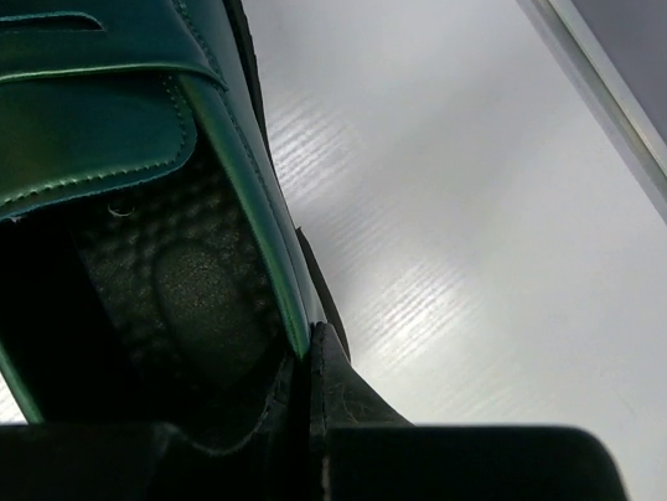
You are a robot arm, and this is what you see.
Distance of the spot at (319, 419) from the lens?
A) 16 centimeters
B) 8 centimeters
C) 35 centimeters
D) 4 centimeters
B

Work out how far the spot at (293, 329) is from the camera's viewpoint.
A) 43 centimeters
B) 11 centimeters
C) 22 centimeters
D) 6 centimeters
B

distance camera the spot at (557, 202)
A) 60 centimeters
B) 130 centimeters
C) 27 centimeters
C

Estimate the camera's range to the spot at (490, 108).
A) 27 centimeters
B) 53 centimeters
A

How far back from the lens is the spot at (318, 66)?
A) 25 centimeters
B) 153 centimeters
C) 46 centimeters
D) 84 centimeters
A

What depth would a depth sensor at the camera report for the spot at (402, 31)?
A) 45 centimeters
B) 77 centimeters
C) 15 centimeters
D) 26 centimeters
D

